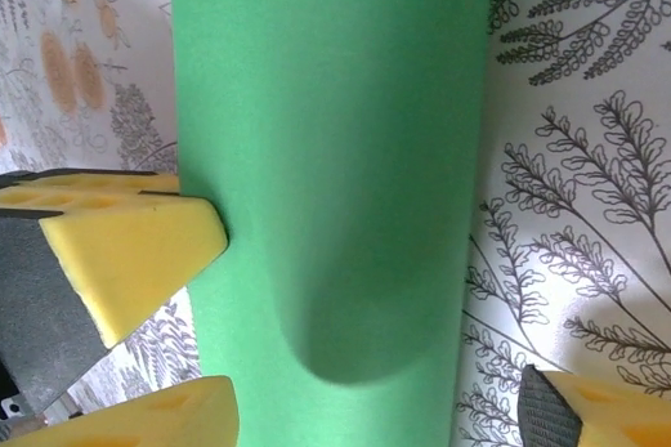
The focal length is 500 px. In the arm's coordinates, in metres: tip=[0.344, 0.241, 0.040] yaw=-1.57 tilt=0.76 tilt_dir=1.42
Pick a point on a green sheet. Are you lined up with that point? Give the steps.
Green sheet: pixel (330, 18)
Spot straight below the gripper: (442, 351)
Offset right in the image: about -0.017 m
Offset up in the image: about 0.066 m
Image right, in the arm's axes = (cos(yaw), sin(yaw)) = (cos(-1.57), sin(-1.57)) = (0.001, -1.000)
Image up, in the arm's axes = (-sin(yaw), cos(yaw)) = (1.000, 0.001)
Move = offset right * image right + offset up * image up = -0.017 * (0.001, -1.000) + 0.066 * (1.000, 0.001) = (0.066, 0.017) m
New position = tip + move = (0.344, 0.241) + (0.066, 0.017) = (0.410, 0.258) m
Length of the move = sqrt(0.066^2 + 0.017^2) = 0.068 m
Lined up (within 0.02 m)? 0.068 >= 0.02, so no
